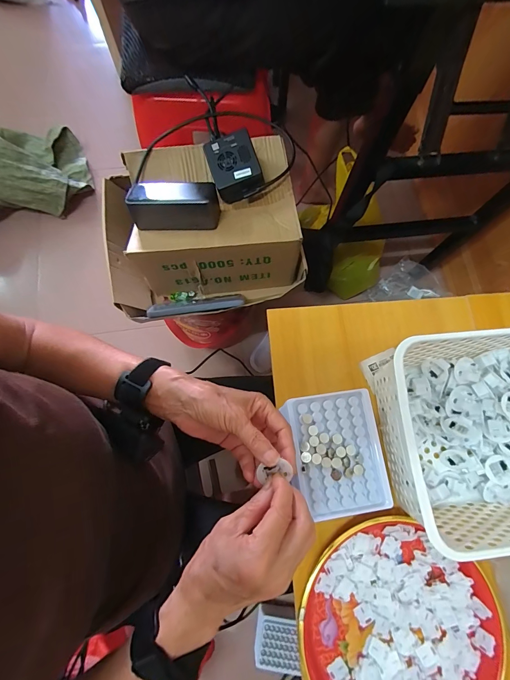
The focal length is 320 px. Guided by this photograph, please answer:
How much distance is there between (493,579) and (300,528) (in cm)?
30.4

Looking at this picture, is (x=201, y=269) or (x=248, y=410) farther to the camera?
(x=201, y=269)

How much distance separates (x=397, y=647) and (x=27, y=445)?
0.423 metres

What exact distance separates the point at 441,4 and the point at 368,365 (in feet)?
1.218

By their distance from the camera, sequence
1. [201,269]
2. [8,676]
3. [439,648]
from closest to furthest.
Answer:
[8,676] < [439,648] < [201,269]

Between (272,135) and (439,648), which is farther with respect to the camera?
(272,135)

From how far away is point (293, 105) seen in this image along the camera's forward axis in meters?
1.137

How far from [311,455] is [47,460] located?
23.7cm

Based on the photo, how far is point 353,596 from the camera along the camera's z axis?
1.144 feet

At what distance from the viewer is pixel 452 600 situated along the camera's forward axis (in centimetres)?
34.2

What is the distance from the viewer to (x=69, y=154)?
3.357 ft

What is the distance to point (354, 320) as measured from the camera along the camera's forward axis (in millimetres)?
441

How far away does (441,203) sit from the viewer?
1050 millimetres

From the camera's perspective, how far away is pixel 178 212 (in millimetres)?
471

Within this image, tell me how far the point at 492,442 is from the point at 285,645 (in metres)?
0.662

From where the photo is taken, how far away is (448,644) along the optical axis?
0.334 m

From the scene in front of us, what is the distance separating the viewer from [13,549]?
0.192 metres

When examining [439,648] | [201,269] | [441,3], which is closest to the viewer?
[441,3]

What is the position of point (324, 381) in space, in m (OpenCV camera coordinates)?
(0.096, 0.056, 0.424)

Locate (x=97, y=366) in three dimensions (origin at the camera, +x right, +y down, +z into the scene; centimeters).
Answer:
(-15.6, 2.7, 32.3)

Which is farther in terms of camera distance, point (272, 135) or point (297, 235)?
point (272, 135)

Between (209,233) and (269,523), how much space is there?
404 millimetres

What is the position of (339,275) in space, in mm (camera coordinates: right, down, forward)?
(246, -184, 900)
